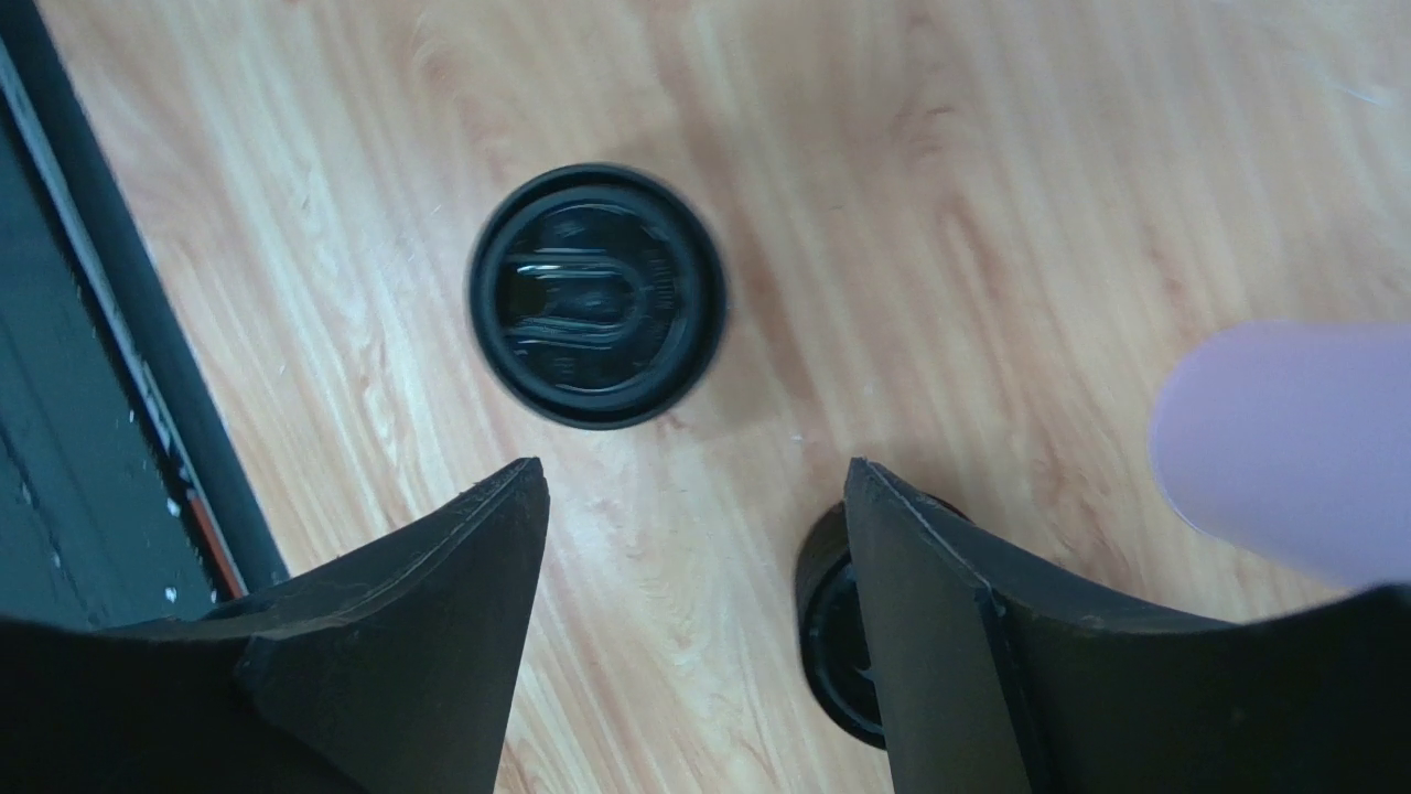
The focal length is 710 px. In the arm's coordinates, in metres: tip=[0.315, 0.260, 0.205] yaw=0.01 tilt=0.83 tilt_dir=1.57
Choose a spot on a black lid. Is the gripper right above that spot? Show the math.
Black lid: pixel (595, 263)
Going straight down, the gripper lands at: (694, 411)
Gap right in the image ≈ -0.030 m
Gap up in the image ≈ 0.055 m
Image right, in the arm's axes = (cos(yaw), sin(yaw)) = (cos(0.01), sin(0.01)) = (1.000, 0.010)
Image up, in the arm's axes = (-sin(yaw), cos(yaw)) = (-0.010, 1.000)
Move = gap right × image right + gap up × image up = -0.030 × (1.000, 0.010) + 0.055 × (-0.010, 1.000) = (-0.031, 0.055) m
Target = tip + move = (0.315, 0.260) + (-0.031, 0.055) = (0.284, 0.315) m
Distance to move = √((-0.031)² + 0.055²) = 0.063 m
Lined up (within 0.02 m)? 0.063 ≥ 0.02, so no
